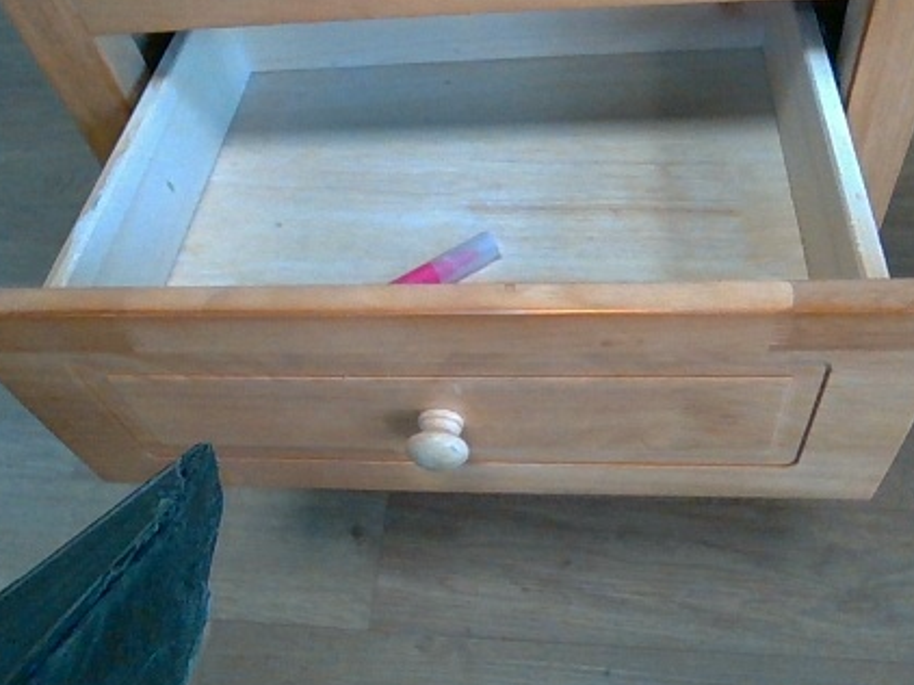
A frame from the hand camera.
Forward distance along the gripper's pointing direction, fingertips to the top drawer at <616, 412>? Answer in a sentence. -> The remaining forward travel before the fingers are even with the top drawer at <616, 412> is 19.0 cm.
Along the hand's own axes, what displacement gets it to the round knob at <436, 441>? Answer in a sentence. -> Measured from the fingertips in the gripper's frame, the round knob at <436, 441> lies 2.9 cm left, 15.5 cm down and 18.3 cm forward.
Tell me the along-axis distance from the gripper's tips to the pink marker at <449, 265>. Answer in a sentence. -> Along where the gripper points, the separation between its tips and the pink marker at <449, 265> is 31.9 cm.
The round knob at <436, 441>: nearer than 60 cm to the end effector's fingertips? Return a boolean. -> true
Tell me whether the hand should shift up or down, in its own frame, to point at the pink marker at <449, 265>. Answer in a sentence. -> In the end effector's frame, the vertical direction toward the pink marker at <449, 265> is down.
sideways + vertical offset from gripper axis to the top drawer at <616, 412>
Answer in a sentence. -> Aligning the claw with the top drawer at <616, 412> in the gripper frame takes 4.1 cm right and 14.7 cm down.
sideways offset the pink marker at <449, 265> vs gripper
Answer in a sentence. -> The left-right offset of the pink marker at <449, 265> with respect to the end effector is 3.0 cm left.
